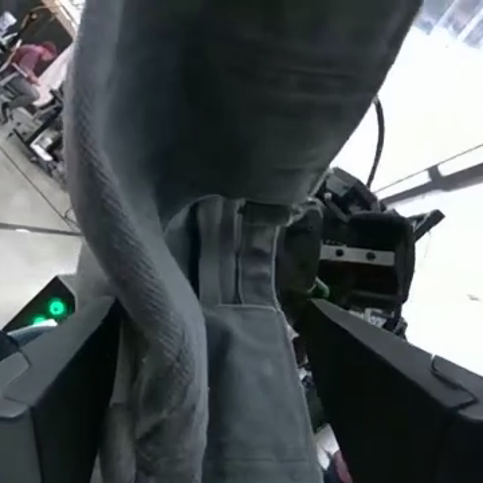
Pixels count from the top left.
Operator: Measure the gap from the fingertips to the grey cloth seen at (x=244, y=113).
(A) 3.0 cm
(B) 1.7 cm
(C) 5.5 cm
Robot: C
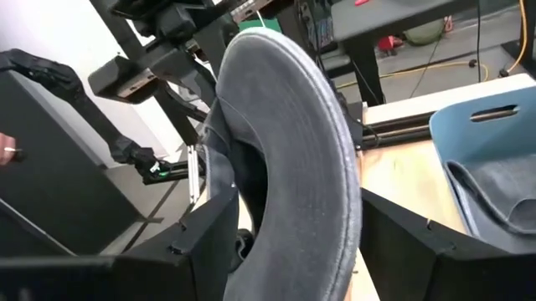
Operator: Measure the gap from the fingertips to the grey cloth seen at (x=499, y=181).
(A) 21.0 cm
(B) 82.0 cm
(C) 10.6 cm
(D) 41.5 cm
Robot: D
